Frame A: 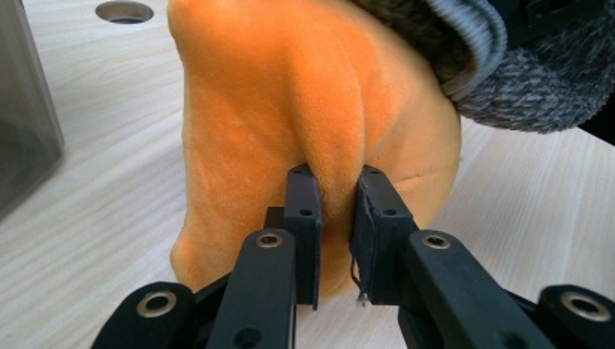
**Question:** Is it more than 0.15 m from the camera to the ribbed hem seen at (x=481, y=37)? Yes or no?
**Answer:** no

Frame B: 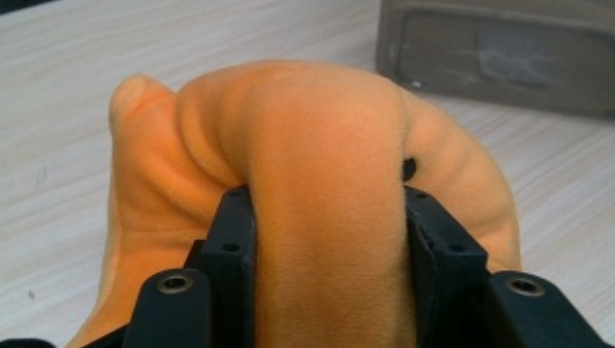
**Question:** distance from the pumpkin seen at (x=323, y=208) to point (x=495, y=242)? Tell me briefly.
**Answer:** roughly 0.067 m

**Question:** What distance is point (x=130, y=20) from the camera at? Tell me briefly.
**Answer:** I'd say 0.377 m.

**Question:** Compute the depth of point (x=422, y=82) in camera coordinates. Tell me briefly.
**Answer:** 0.329 m from the camera.

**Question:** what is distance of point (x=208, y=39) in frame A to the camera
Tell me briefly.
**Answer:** 0.085 m or so.

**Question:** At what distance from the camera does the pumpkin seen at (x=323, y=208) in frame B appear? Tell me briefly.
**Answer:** The pumpkin seen at (x=323, y=208) in frame B sits about 0.088 m away.

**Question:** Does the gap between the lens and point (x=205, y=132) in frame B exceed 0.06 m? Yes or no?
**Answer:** yes

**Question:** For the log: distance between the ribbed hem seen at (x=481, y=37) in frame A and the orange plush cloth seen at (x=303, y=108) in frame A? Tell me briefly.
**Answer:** I get 0.069 m.

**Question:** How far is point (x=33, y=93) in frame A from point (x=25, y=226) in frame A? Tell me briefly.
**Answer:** About 0.063 m.

